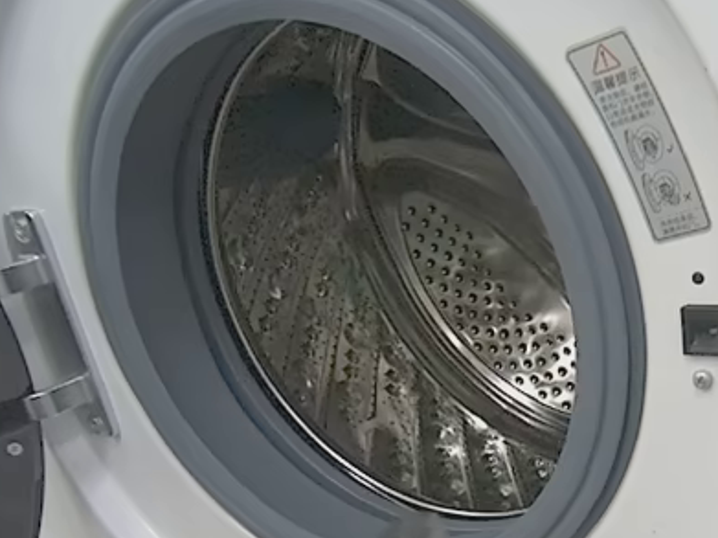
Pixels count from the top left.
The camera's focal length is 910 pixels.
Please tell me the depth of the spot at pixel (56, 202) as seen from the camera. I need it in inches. Approx. 21.7 inches.
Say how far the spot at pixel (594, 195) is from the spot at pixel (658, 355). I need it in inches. Approx. 2.8 inches.
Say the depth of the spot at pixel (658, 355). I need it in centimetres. Approx. 35.7 centimetres.
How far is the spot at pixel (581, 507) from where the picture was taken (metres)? Approx. 0.399 metres.
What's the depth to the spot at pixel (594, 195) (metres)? Approx. 0.355 metres.
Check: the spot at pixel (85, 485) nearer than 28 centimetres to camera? No.
